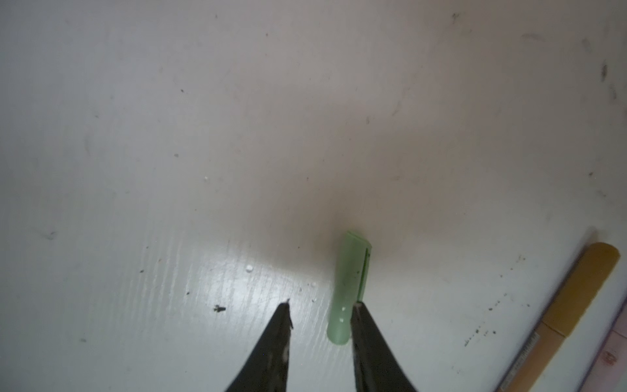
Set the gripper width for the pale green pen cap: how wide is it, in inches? Looks like 0.7 inches.
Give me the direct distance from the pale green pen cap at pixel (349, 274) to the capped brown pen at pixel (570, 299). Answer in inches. Somewhere around 5.7 inches.
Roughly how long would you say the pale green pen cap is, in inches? It's 2.6 inches long.
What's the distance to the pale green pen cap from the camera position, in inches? It's roughly 4.9 inches from the lens.
